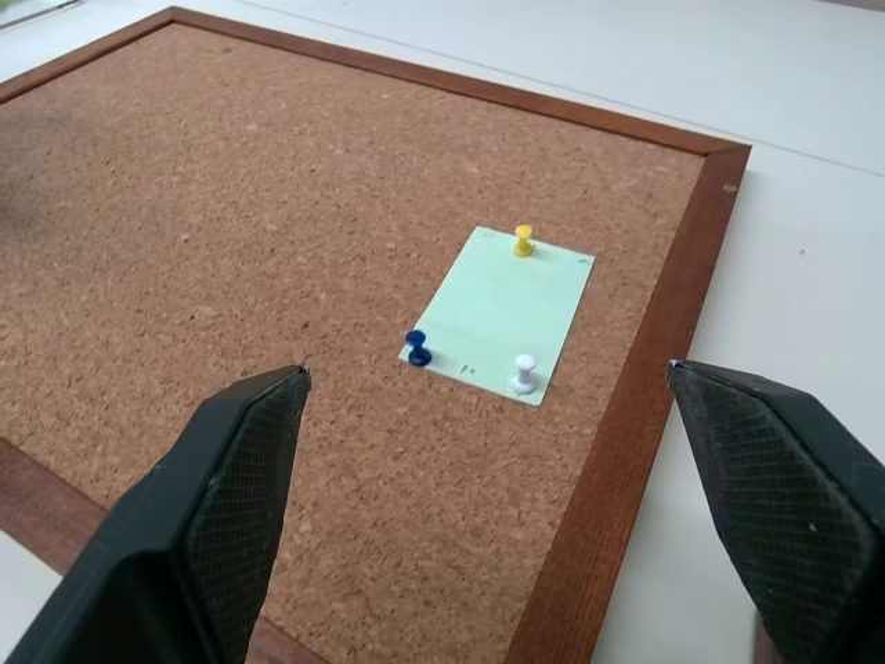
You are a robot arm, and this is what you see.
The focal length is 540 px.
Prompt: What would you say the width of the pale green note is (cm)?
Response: 5.1 centimetres

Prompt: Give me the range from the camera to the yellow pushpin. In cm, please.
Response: 21.3 centimetres

